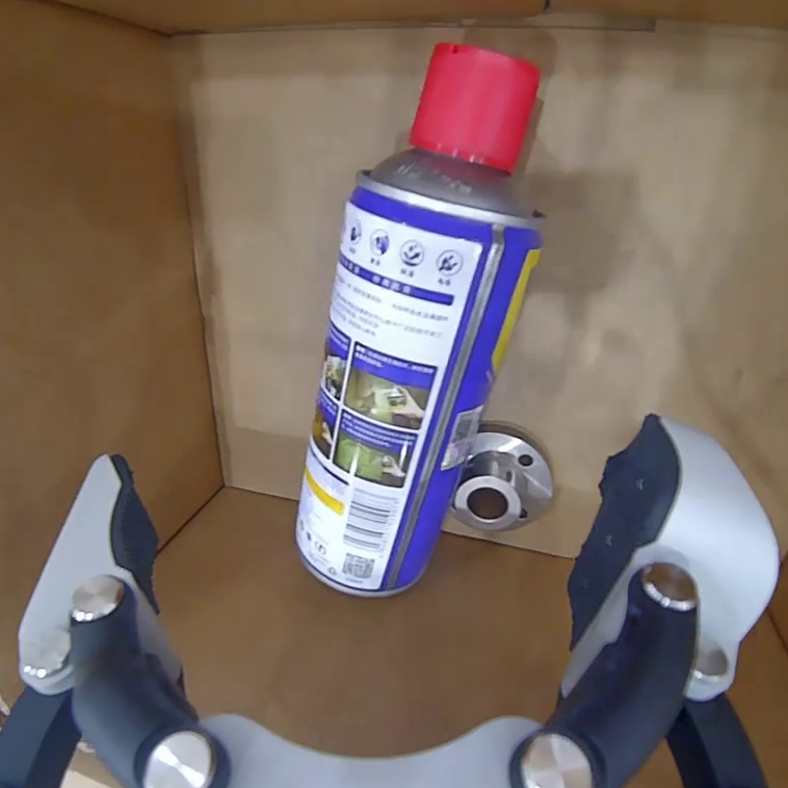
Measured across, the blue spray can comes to 2.4 inches.
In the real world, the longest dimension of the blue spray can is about 7.6 inches.
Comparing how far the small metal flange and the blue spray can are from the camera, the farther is the small metal flange.
